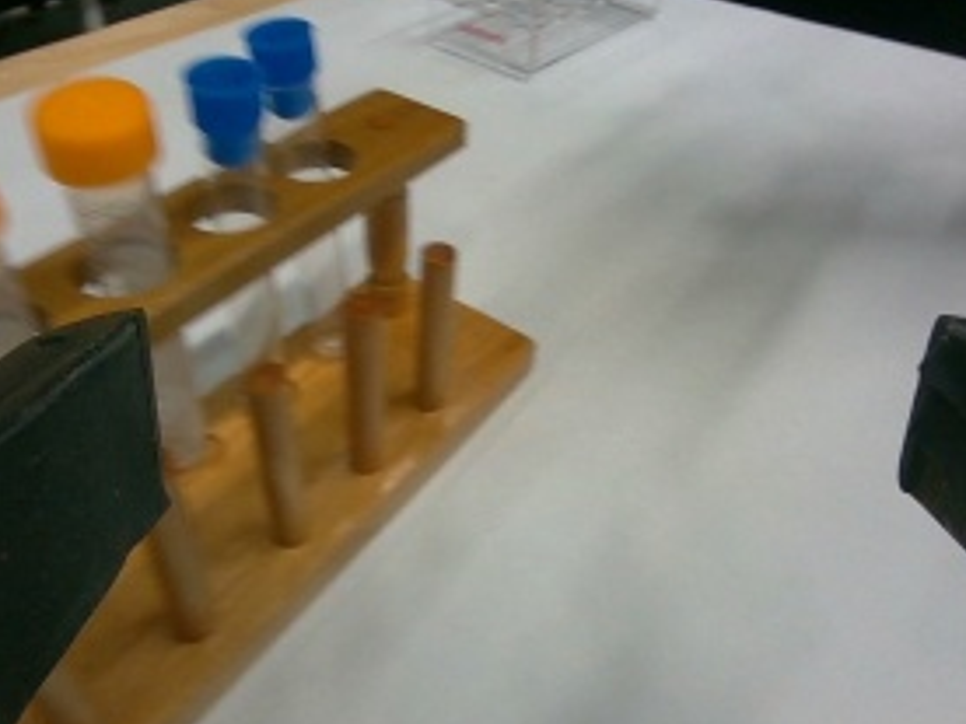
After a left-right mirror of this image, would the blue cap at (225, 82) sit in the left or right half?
right

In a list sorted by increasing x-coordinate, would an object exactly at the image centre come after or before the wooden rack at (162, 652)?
after

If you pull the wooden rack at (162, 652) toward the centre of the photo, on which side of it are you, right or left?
right

